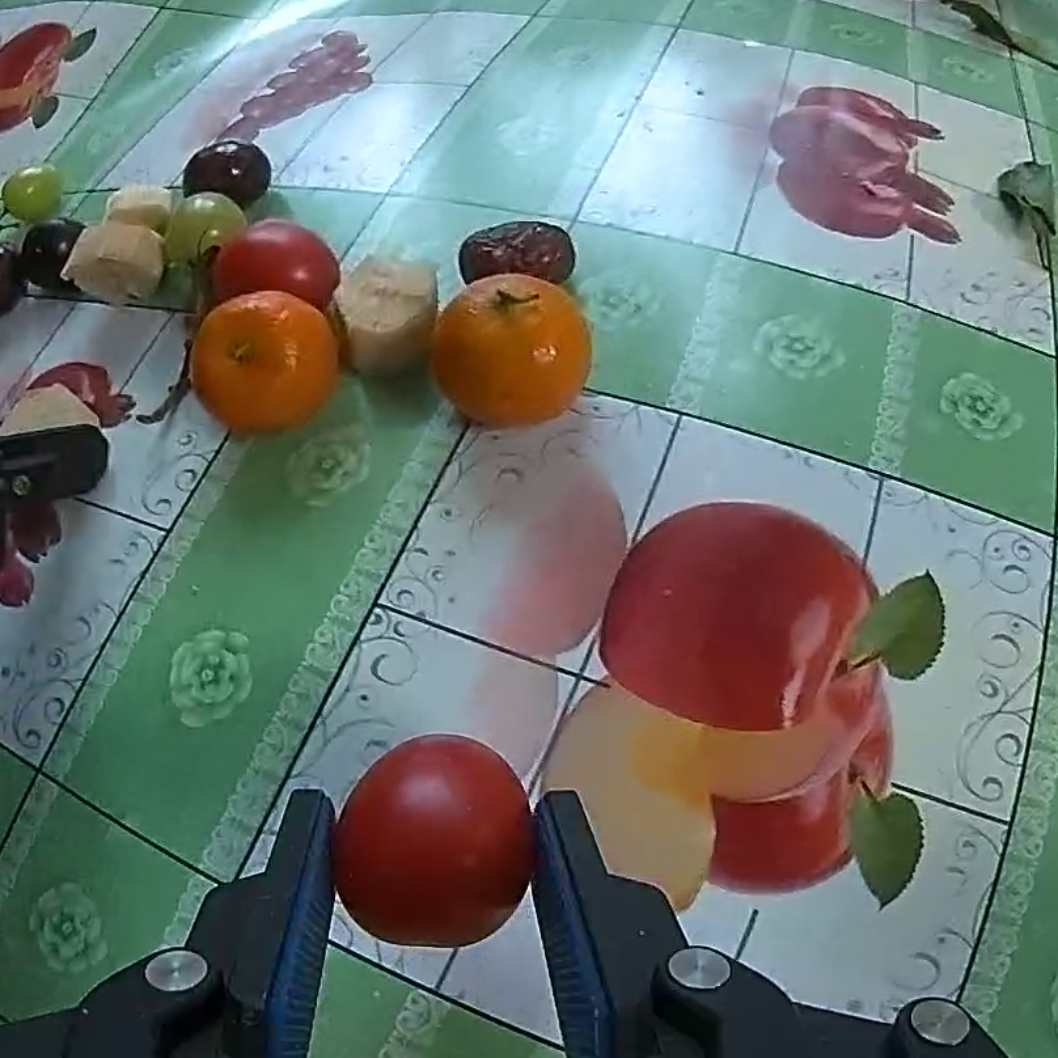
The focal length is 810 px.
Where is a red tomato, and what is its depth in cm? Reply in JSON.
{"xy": [436, 837], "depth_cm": 10.5}
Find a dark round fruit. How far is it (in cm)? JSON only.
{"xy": [232, 169], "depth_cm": 22.6}
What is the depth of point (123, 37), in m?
0.322
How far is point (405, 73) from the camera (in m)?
0.264
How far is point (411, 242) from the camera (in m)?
0.220
